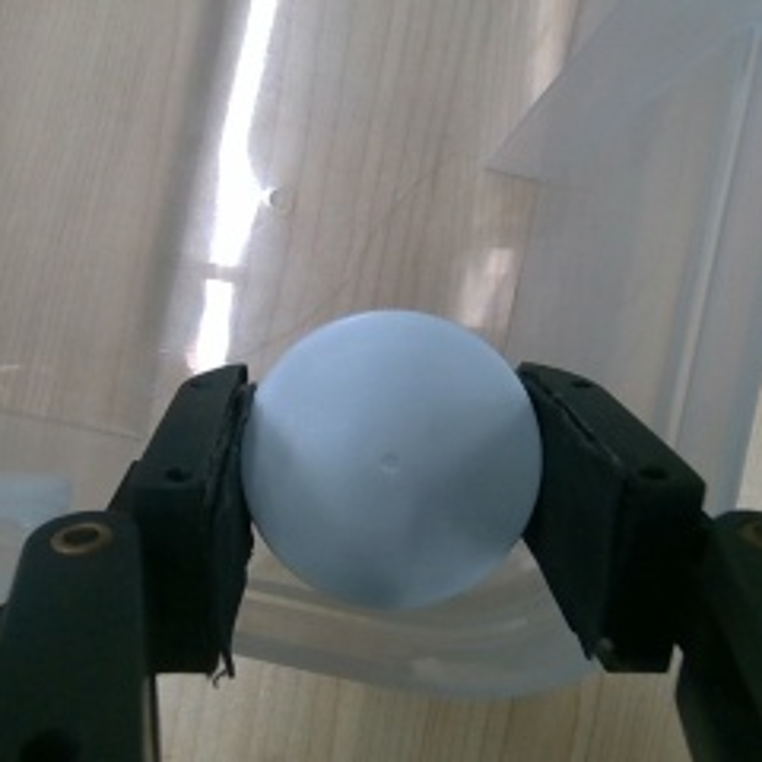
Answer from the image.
<question>I'm about to grab the white ball at (x=392, y=433). How wide is it? Tell me briefly.</question>
<answer>Probably around 39 mm.</answer>
